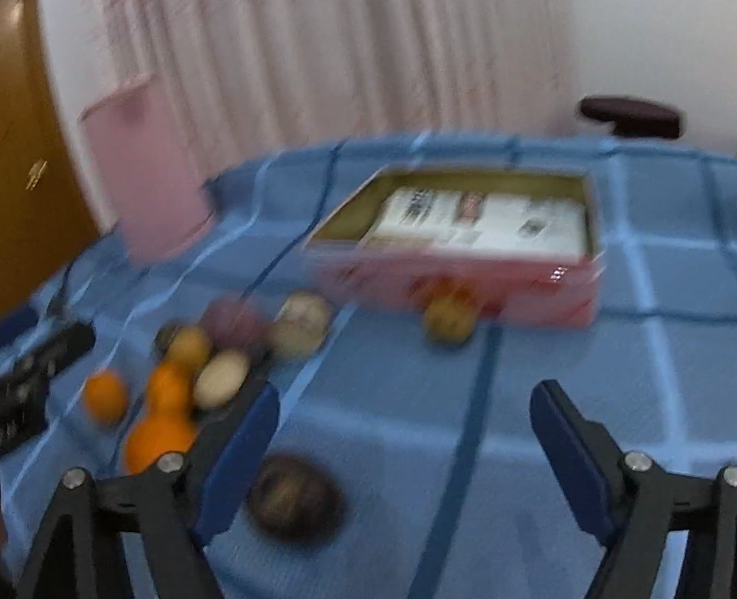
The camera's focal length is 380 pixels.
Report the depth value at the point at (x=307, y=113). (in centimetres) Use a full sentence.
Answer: The z-distance from the camera to the point at (x=307, y=113) is 114.9 cm.
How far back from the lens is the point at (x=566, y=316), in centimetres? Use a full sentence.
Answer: The z-distance from the camera to the point at (x=566, y=316) is 20.0 cm.
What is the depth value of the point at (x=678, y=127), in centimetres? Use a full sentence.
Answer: The point at (x=678, y=127) lies at roughly 124.0 cm from the camera.
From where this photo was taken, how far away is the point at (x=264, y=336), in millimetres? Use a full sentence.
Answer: The depth of the point at (x=264, y=336) is 229 mm.
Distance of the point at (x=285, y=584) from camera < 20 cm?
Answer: yes
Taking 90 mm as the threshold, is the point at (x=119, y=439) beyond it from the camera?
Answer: yes
